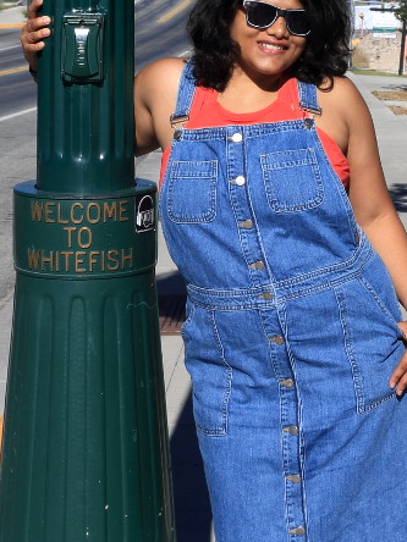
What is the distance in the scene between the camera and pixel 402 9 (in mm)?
27970

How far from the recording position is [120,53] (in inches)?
126

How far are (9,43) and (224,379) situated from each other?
51.2 meters

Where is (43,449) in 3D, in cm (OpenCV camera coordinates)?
(-36, 40, 321)

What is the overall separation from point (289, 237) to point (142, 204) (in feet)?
1.21

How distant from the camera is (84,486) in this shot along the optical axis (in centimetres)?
319

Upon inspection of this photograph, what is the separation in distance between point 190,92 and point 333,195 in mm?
416

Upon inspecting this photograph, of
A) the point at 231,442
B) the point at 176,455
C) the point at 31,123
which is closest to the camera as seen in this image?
the point at 231,442

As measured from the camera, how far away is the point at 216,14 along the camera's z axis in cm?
319

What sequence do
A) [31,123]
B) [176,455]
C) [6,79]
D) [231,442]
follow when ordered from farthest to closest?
[6,79] > [31,123] > [176,455] > [231,442]

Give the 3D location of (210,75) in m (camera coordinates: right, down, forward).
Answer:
(0.02, -0.45, 3.22)

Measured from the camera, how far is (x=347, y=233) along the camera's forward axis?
318cm

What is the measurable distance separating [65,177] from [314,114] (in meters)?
0.58

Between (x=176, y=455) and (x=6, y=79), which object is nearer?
(x=176, y=455)

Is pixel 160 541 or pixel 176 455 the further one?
pixel 176 455

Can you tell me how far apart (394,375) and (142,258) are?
25.1 inches

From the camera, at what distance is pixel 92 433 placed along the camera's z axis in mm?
3190

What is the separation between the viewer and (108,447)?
3200mm

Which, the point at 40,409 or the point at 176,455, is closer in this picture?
the point at 40,409

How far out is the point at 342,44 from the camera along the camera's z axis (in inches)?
128

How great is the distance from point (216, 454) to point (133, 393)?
0.24 meters

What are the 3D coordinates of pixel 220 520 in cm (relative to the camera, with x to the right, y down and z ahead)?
(4, 57, 323)

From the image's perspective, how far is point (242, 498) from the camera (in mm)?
3176
